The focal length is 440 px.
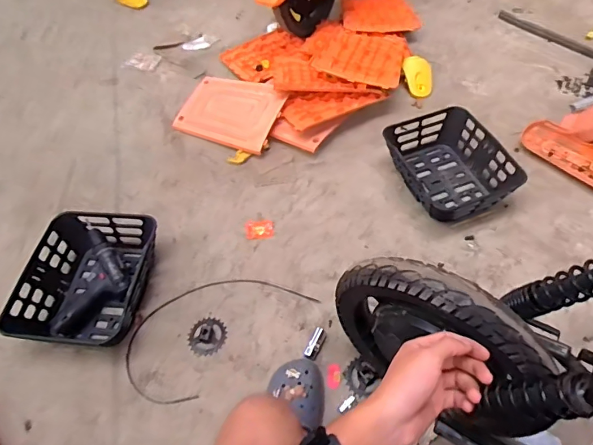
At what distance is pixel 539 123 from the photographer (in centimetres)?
127.3

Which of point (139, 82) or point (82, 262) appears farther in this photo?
point (139, 82)

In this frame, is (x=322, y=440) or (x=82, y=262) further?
(x=82, y=262)

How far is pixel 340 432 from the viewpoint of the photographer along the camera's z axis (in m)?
0.41

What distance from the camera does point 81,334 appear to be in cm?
103.4

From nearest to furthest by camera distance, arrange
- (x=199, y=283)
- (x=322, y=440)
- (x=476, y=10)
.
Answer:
(x=322, y=440) → (x=199, y=283) → (x=476, y=10)

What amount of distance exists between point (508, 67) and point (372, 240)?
887 mm

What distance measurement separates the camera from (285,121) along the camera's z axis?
132.9 centimetres

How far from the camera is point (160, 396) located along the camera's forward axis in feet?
3.12

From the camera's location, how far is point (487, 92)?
1.45 metres

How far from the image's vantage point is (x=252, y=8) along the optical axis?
1813 mm

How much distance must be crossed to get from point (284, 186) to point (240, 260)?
261mm

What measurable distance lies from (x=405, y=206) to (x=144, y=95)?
3.188 ft

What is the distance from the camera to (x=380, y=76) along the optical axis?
52.62 inches

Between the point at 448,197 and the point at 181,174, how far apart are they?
0.77 m

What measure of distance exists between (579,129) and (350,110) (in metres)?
0.65

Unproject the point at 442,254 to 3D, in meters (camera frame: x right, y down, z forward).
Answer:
(0.370, 0.080, 1.106)

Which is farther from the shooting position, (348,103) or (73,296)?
(348,103)

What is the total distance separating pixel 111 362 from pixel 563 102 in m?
1.51

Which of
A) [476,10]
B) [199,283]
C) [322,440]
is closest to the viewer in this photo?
[322,440]

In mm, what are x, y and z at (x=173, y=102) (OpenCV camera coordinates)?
(-416, -407, 1495)

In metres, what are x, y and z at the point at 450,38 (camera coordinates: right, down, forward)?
(0.578, -0.688, 1.620)

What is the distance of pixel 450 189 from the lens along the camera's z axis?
121.6cm
